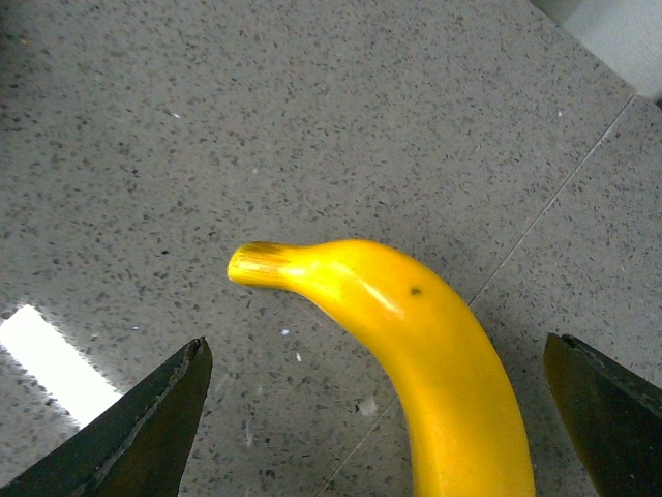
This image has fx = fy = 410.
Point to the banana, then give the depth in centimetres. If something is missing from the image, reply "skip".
(434, 353), 13 cm
